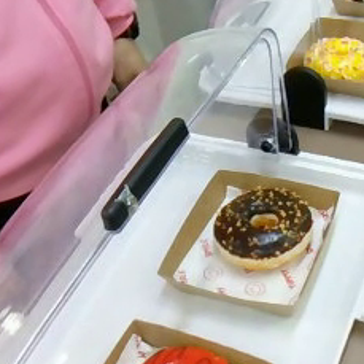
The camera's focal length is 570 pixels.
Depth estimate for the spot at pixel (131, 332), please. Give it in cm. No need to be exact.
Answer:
~47 centimetres
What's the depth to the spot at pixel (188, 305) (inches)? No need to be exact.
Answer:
~20 inches
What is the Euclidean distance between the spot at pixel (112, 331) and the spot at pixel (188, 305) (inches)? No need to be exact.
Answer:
~3 inches
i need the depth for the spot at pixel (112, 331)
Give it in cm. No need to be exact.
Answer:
~51 centimetres
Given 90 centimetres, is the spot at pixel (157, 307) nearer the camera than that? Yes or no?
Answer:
Yes
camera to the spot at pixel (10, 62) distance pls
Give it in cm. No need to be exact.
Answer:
~58 centimetres
